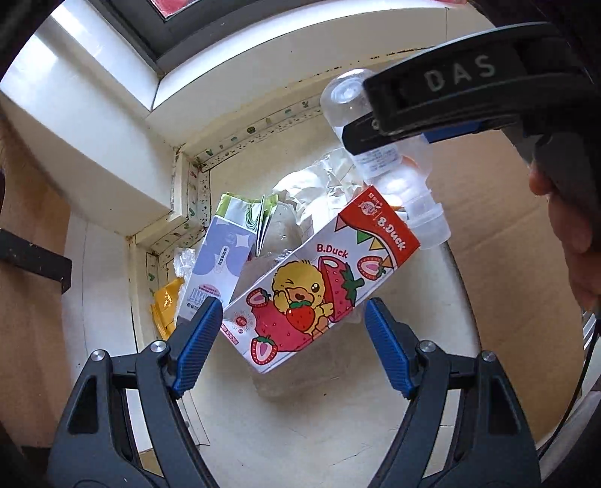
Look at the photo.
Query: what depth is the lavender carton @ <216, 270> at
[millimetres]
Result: 167 millimetres from the camera.
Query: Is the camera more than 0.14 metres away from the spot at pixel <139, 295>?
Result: yes
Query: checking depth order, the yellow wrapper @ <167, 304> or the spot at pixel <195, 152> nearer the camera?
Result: The yellow wrapper @ <167, 304>, it seems.
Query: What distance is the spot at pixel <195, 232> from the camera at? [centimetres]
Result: It's about 31 centimetres away.
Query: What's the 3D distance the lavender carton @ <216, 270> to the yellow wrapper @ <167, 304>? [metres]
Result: Around 0.13 metres.
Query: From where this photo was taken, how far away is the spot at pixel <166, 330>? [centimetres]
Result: Depth: 24 centimetres.
